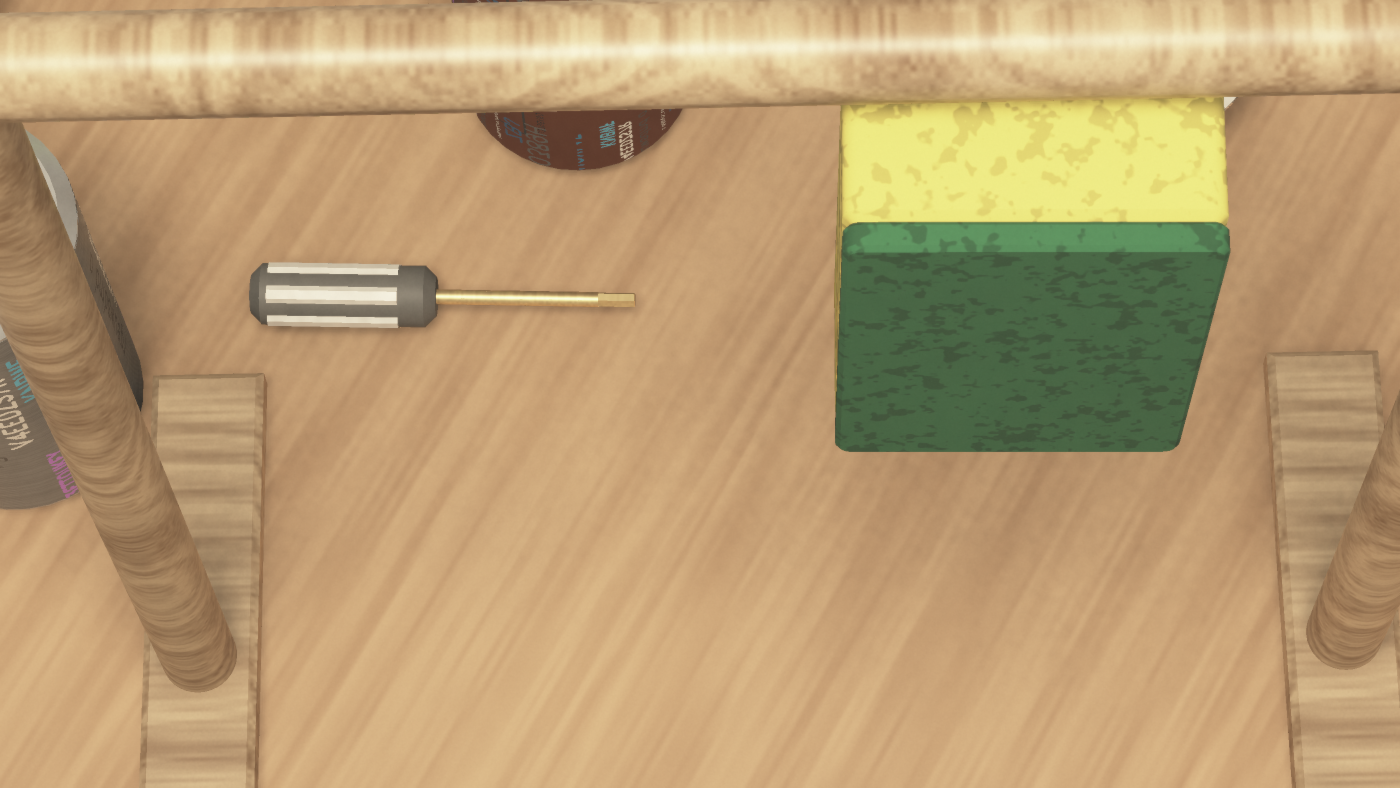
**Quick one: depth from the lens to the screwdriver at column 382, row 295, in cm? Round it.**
Around 112 centimeters

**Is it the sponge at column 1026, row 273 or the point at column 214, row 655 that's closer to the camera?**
The sponge at column 1026, row 273

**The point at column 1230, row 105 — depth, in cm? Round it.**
Around 115 centimeters

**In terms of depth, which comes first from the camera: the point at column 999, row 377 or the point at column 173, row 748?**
The point at column 999, row 377

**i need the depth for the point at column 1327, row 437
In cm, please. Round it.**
Around 111 centimeters

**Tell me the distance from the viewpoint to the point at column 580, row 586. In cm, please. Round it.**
Around 111 centimeters

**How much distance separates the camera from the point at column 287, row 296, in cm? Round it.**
Around 112 centimeters

